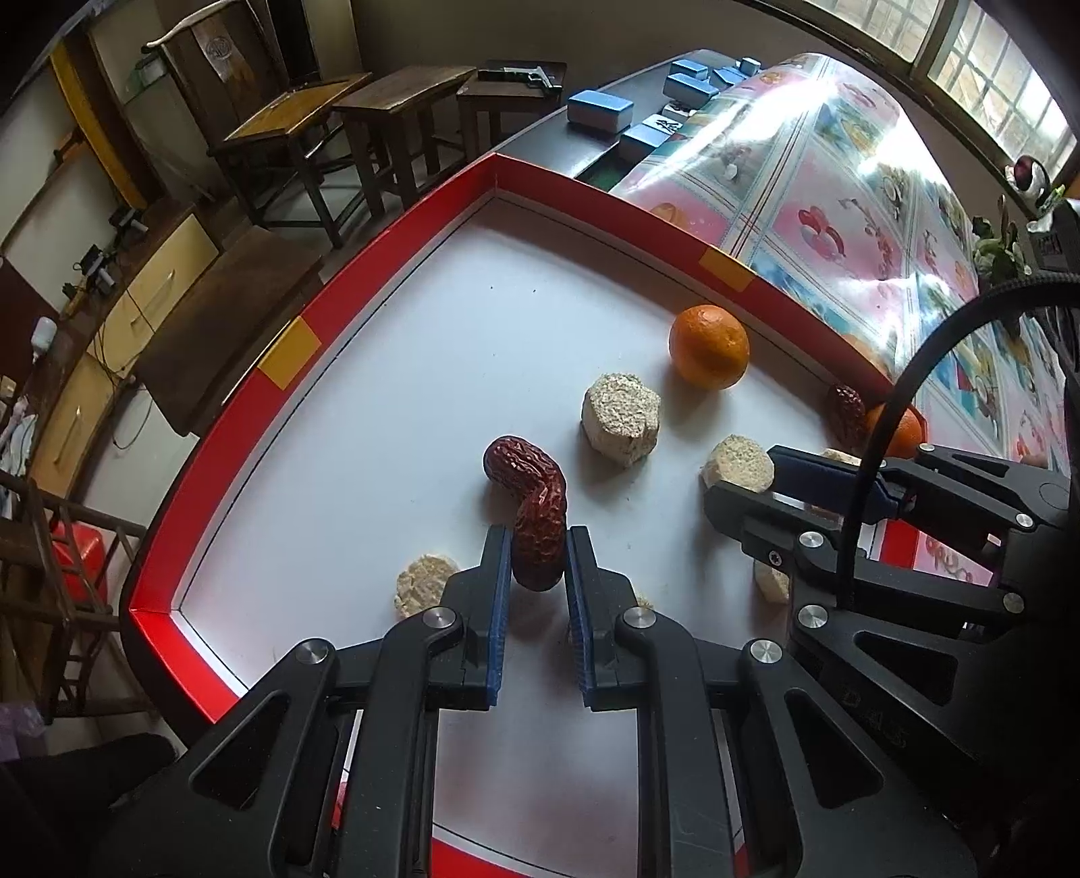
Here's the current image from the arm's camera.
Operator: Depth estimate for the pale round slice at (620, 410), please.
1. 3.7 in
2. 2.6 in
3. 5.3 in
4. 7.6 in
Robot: 3
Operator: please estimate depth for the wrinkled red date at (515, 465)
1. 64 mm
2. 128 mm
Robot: 2
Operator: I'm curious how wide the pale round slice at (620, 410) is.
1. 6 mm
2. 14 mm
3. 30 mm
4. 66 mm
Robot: 3
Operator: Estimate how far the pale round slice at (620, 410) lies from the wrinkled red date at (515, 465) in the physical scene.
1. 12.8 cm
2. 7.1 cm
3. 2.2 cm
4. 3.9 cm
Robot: 4
